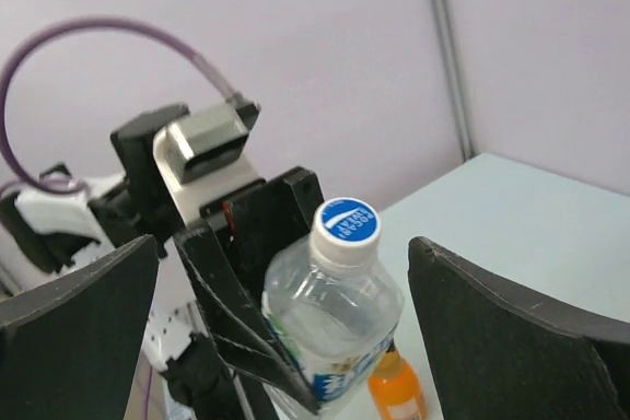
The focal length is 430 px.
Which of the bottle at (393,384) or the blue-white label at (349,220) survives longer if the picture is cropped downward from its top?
the bottle
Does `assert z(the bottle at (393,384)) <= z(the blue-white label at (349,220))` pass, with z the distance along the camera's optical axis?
no
